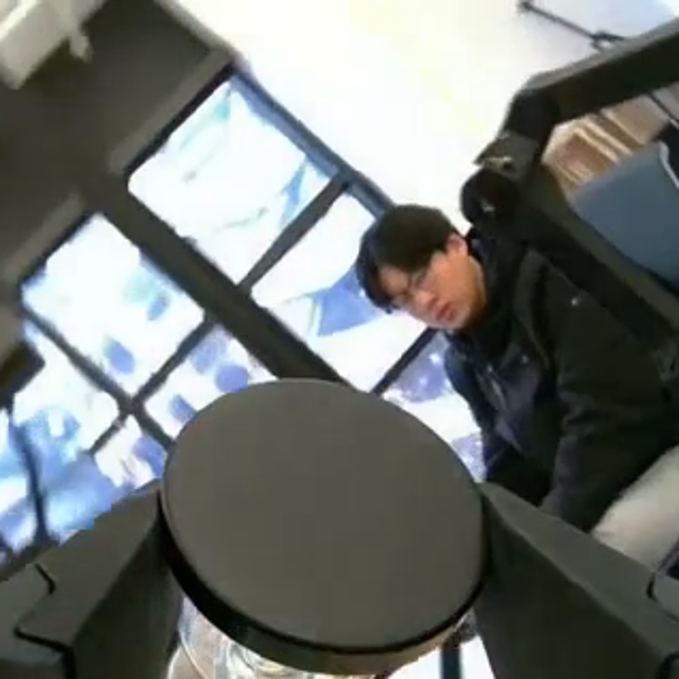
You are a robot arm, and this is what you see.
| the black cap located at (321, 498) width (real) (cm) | 4.3 |
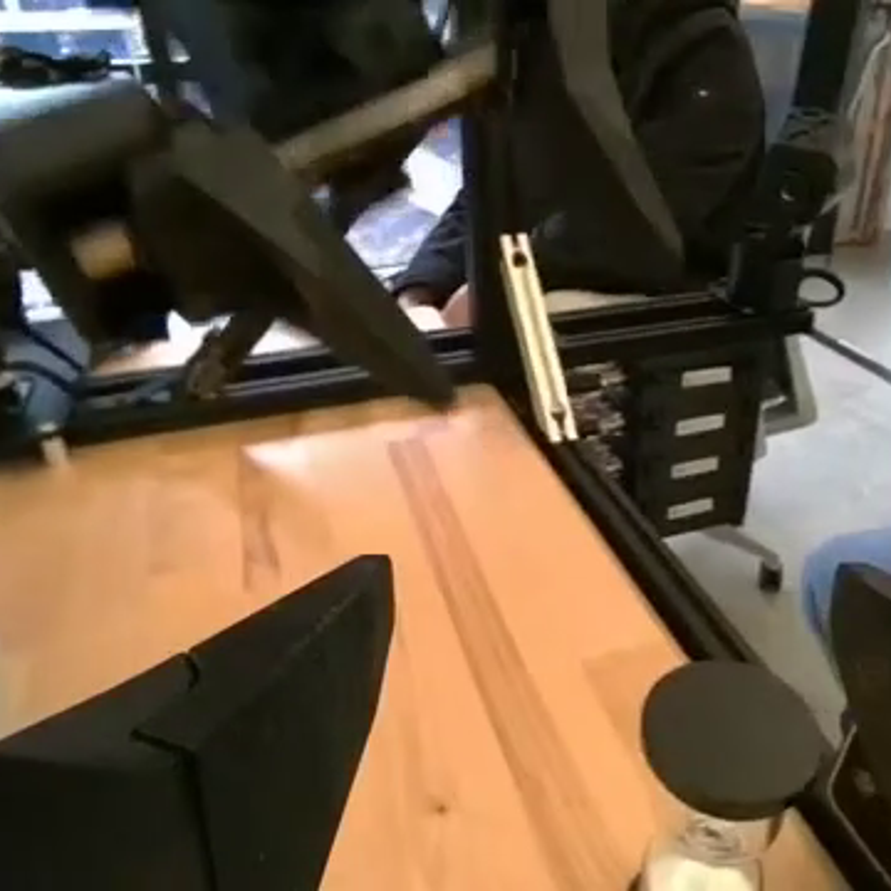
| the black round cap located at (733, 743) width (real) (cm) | 4.5 |
